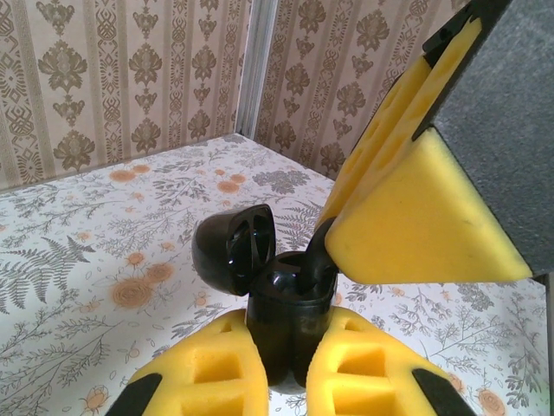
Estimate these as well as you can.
[request] From where this photo was taken, how far away is the charging case at (290, 302)?
[reply] Approx. 0.072 metres.
[request] the spot at (306, 241) further from lens than the spot at (27, 264)
[reply] Yes.
[request] From the camera, how far is the spot at (226, 207)?
[reply] Approx. 0.563 metres.
[request] If I drew a straight line from the charging case at (290, 302) to the spot at (306, 241), how long would it be?
[reply] Approx. 0.462 metres.
[request] How much is the distance from the spot at (125, 375) to the spot at (276, 299)?
[reply] Approx. 0.302 metres.
[request] From the camera, how far is the spot at (276, 299)?
[reply] Approx. 0.073 metres.
[request] Which one is less deep in the scene, the spot at (372, 139) or the spot at (125, 375)?
[reply] The spot at (372, 139).
